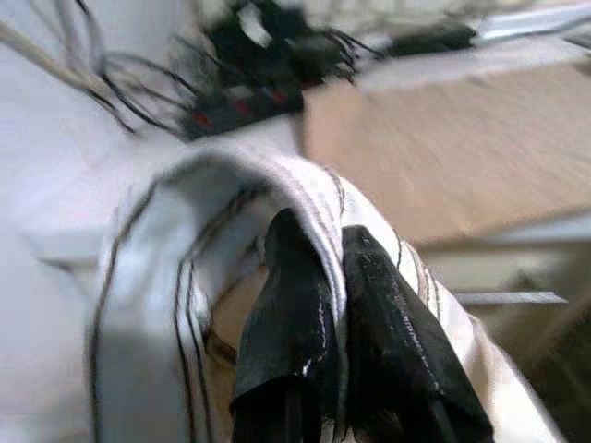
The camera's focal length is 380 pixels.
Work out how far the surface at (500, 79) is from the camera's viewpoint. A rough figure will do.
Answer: 48 centimeters
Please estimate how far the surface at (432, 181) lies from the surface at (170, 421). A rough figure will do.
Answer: 26 centimeters
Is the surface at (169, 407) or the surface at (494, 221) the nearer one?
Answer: The surface at (169, 407)
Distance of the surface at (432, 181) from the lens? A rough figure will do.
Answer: 30 centimeters
